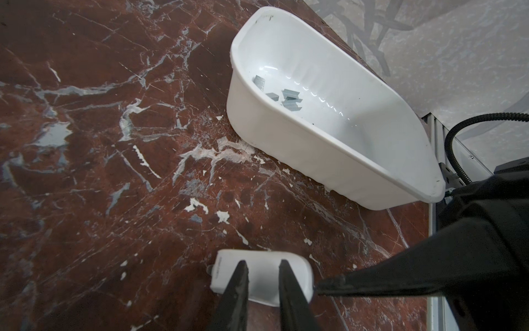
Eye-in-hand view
Width-wise, the white tub comes in at 21.6 cm.
Of the pair the staples and the white tub, the one farther out is the staples.
